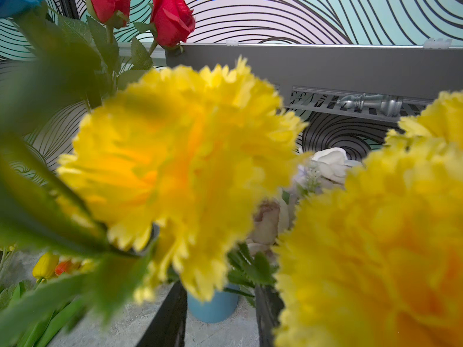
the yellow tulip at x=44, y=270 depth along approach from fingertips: 18.8 cm.
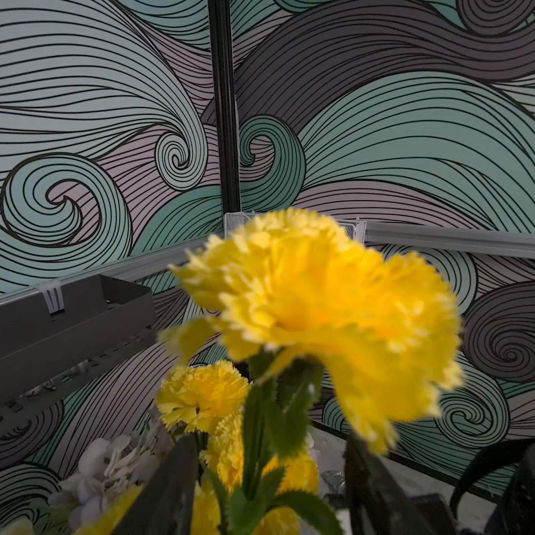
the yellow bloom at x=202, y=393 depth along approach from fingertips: 9.9 cm.
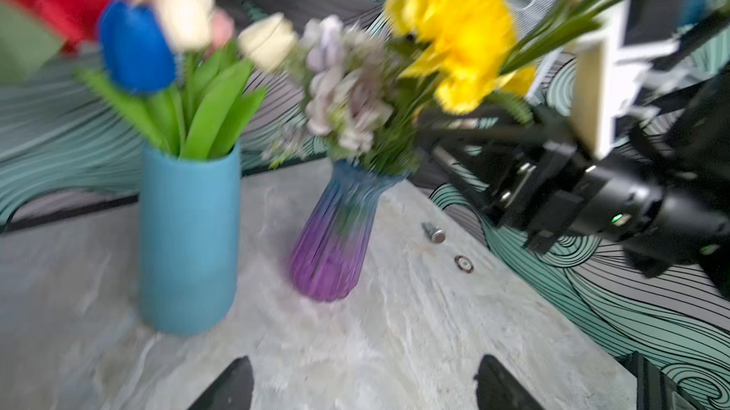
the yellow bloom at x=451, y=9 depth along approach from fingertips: 10.9 cm.
